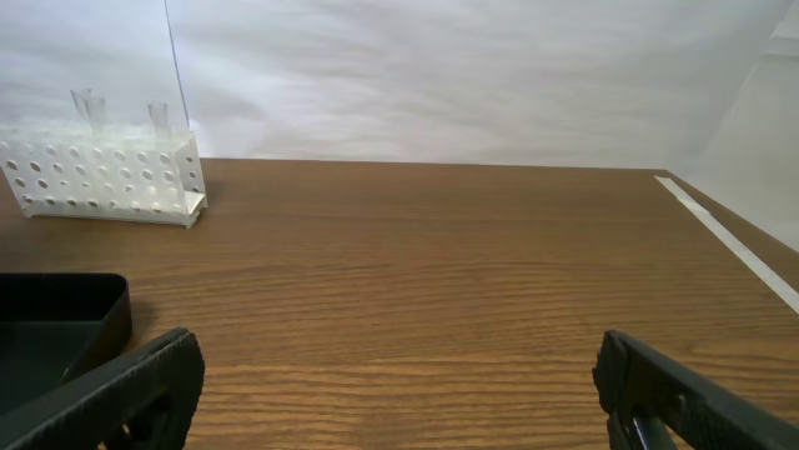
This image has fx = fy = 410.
Quick check: fingertips to the rack seen at x=106, y=175, along the approach axis, how far (centimetres)? Return JSON.
Answer: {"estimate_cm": 28.8}
How far in front of the end effector tip, along its axis, is the tray seen at x=61, y=311 (centimetres)? Return JSON.
Answer: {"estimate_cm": 13.8}
Am I to the right of the rack seen at x=106, y=175, meaning I should slide left? Return JSON.
Answer: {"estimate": true}
Must the jaws be moved left so they line up with the tray seen at x=61, y=311? Return JSON.
Answer: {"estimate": true}
